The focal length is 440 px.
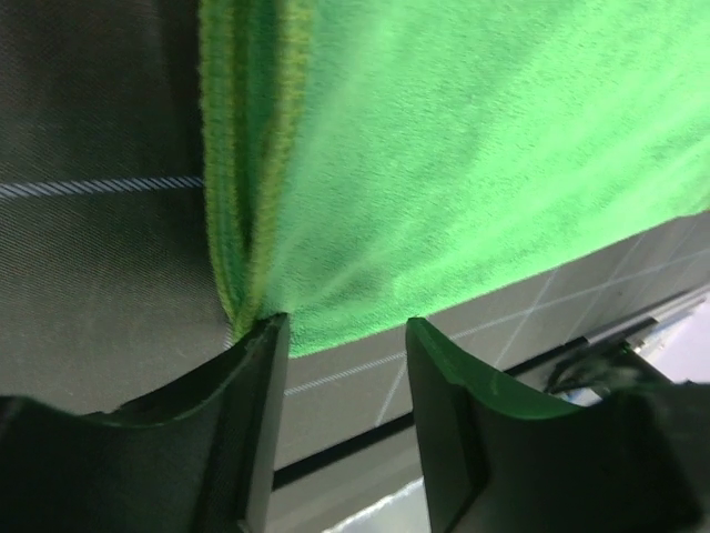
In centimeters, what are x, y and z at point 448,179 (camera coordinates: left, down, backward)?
(-3.1, -3.0, -14.7)

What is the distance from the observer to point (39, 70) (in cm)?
8.0

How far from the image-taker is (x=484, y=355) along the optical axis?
0.990 ft

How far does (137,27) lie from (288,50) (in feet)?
0.10

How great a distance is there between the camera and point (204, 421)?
2.61 inches

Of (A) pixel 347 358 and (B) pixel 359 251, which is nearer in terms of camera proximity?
(B) pixel 359 251

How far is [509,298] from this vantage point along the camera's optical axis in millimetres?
263

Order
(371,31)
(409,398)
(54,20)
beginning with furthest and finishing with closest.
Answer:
(409,398) → (371,31) → (54,20)

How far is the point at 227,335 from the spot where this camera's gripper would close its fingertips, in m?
0.04

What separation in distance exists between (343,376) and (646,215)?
0.19m

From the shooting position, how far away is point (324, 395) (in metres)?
0.22

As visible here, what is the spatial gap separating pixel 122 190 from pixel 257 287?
0.152 feet

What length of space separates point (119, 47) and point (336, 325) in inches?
4.44

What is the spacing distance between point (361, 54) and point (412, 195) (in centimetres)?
5.1

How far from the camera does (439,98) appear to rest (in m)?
0.12

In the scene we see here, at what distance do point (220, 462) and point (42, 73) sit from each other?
0.08 m

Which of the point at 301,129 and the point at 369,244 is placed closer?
the point at 301,129

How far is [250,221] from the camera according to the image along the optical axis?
0.12 meters

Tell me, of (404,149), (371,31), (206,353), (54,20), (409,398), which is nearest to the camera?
(54,20)

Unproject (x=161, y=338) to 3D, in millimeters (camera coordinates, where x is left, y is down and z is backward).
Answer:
(61, 22, -136)

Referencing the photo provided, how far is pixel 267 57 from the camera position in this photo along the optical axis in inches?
3.70

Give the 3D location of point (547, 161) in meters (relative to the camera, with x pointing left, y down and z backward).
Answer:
(-0.074, -0.041, -0.167)

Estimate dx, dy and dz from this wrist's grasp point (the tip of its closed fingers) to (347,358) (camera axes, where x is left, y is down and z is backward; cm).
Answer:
(0.1, 2.4, -5.6)

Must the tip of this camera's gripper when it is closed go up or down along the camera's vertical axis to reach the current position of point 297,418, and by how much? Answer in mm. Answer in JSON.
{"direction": "down", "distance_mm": 56}

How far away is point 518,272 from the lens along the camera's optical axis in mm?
211

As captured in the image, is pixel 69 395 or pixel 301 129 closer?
pixel 301 129

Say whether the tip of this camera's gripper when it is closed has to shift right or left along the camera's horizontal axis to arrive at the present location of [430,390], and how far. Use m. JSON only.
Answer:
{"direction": "right", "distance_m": 0.021}
